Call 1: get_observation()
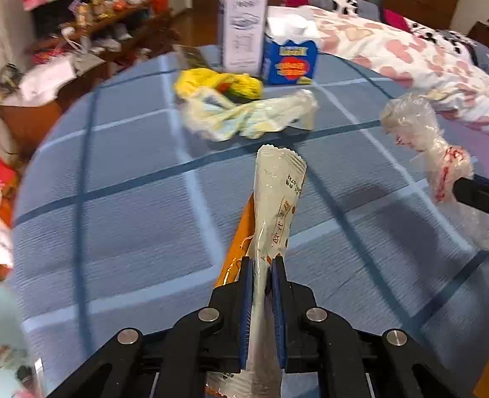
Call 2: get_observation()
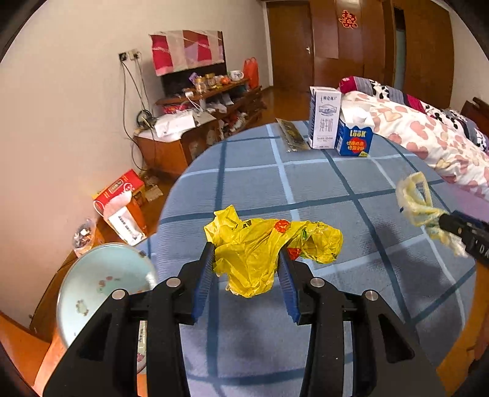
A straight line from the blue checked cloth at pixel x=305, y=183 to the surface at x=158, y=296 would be 27.7 cm long.
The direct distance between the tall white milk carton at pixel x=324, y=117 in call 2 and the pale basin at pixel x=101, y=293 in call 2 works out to 56.2 cm.
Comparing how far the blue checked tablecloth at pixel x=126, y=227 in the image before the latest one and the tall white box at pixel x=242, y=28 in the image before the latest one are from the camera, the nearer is the blue checked tablecloth.
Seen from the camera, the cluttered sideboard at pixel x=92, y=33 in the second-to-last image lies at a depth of 93.8 cm.
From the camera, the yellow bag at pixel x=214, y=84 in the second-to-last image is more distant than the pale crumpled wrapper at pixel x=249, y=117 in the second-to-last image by 3.8 cm.
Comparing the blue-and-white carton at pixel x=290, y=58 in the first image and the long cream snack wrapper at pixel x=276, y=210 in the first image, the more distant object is the blue-and-white carton.
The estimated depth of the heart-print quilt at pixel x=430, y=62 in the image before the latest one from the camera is 64.0 cm.
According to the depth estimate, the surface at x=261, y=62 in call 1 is 33.8 cm from the camera.
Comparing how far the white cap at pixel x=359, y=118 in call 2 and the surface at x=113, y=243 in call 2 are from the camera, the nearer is the surface at x=113, y=243 in call 2.
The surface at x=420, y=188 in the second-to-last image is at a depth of 22.9 cm.
